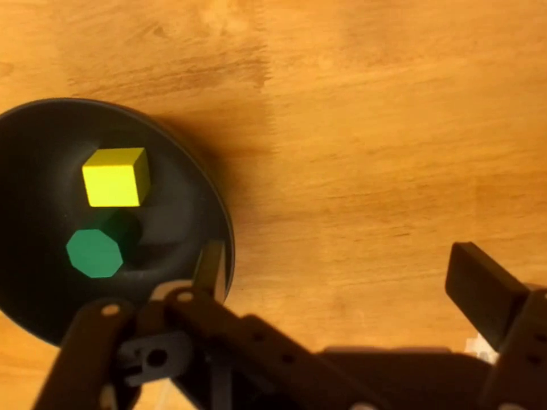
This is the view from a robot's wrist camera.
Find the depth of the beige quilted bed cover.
not found
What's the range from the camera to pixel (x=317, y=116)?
27.9 cm
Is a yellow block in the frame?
yes
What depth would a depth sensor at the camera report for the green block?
27.6 cm
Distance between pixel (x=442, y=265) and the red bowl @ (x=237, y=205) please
no red bowl visible
